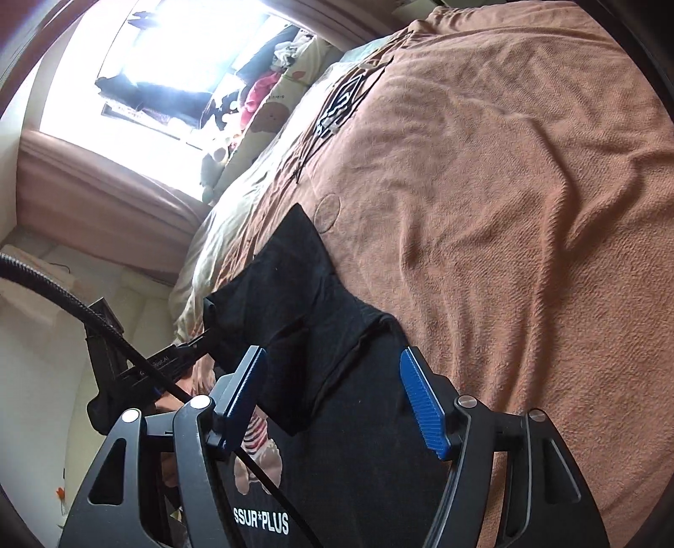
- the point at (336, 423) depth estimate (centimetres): 17.7
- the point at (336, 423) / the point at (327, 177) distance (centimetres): 28.4
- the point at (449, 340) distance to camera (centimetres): 12.6
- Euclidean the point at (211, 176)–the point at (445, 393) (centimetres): 152.1
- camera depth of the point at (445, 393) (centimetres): 7.9
